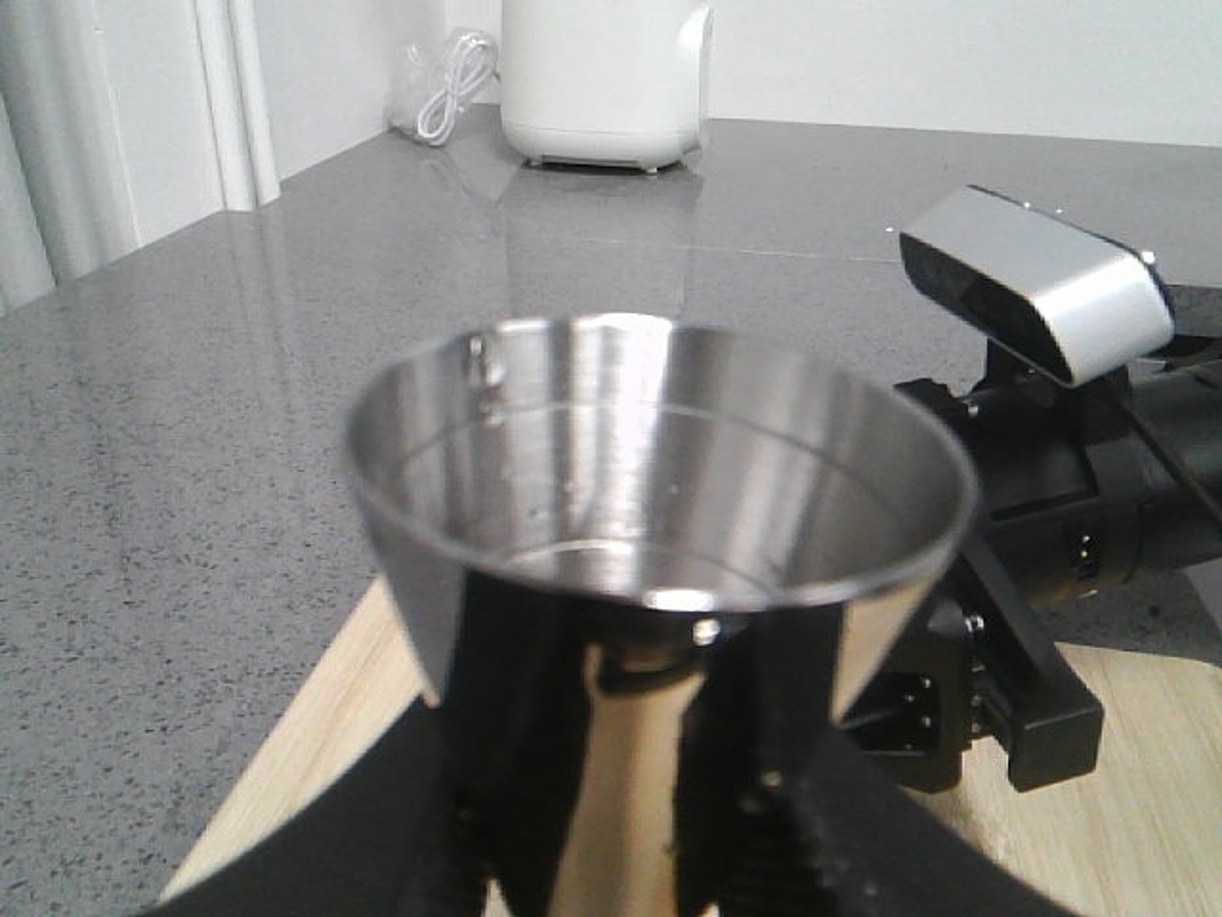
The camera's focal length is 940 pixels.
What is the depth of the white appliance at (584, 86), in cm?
93.1
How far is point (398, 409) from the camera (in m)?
0.08
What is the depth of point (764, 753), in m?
0.07
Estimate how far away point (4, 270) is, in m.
0.58
